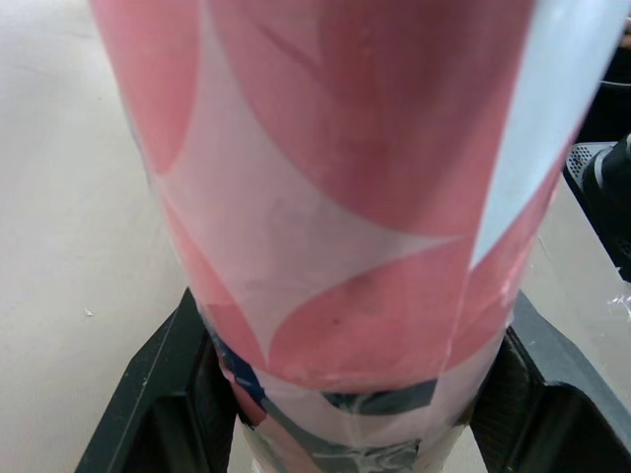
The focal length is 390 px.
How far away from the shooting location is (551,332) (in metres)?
0.07

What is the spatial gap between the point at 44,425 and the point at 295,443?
71mm

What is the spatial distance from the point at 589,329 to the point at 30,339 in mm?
174

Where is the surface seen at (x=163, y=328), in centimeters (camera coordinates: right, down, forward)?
(-2.7, 1.7, 6.9)

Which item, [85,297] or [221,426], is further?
[85,297]

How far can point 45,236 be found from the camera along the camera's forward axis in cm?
12.2

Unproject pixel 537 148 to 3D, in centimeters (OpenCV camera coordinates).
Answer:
(3.0, -1.2, 5.2)

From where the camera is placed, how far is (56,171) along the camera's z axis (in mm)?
135

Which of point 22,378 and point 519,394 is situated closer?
point 519,394

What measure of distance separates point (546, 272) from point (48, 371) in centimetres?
16.2

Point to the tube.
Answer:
[345, 197]

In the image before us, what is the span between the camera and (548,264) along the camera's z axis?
14.4 centimetres

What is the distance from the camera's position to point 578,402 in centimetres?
5.8

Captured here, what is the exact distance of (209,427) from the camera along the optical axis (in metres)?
0.06

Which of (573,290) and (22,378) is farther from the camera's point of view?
(573,290)

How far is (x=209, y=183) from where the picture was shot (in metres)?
0.05

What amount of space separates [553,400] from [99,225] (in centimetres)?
13.0

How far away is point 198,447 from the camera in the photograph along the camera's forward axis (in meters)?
0.06
